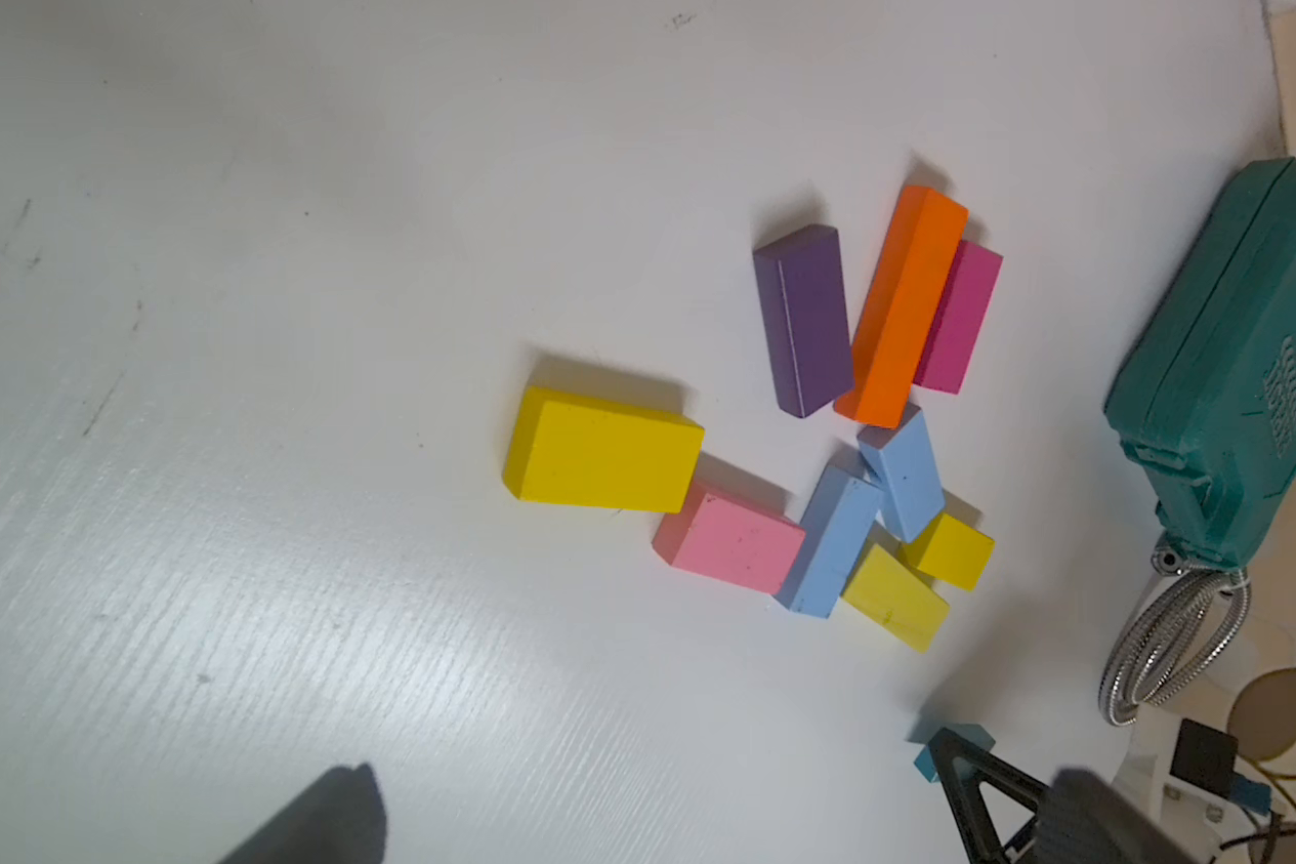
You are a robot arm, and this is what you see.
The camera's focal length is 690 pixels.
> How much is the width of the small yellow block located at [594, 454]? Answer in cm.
About 3.1cm.
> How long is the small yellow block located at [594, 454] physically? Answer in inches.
That's around 2.4in.
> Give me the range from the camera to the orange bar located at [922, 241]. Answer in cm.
Its depth is about 26.6cm.
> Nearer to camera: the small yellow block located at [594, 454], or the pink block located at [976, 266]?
The small yellow block.
